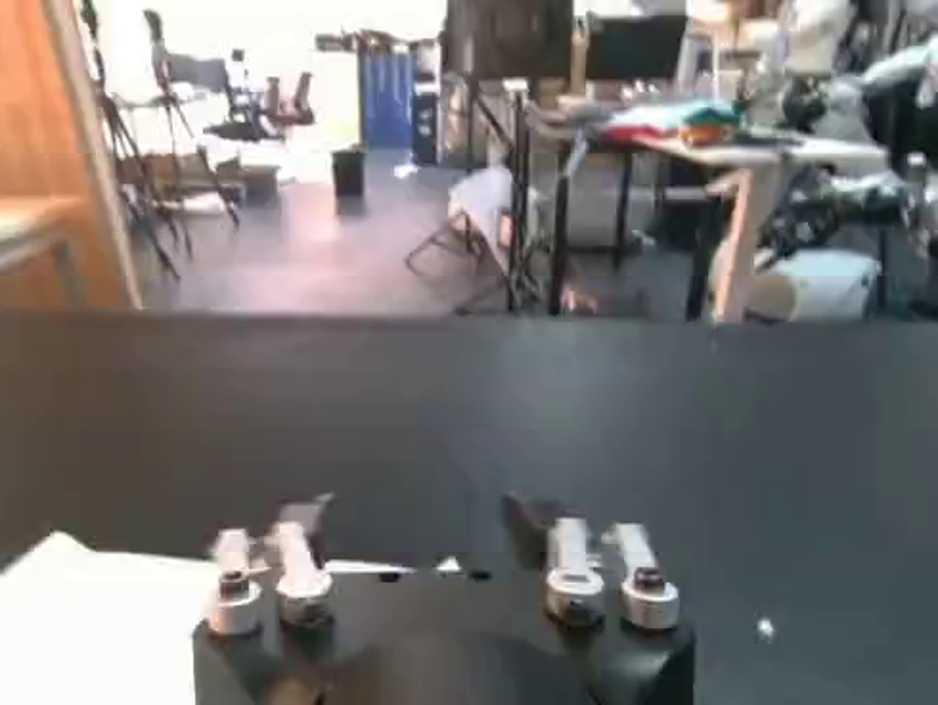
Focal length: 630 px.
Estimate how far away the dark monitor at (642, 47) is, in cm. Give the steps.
True size ≈ 53.7 cm
Endpoints: (588, 47), (680, 47)
Apparent size = 680 - 588 = 92 px
Depth = focal length × true size / apparent size = 630 × 53.7 / 92 = 367.7 cm
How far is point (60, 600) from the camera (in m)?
0.266
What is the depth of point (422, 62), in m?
6.648
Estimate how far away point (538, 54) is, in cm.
196.9
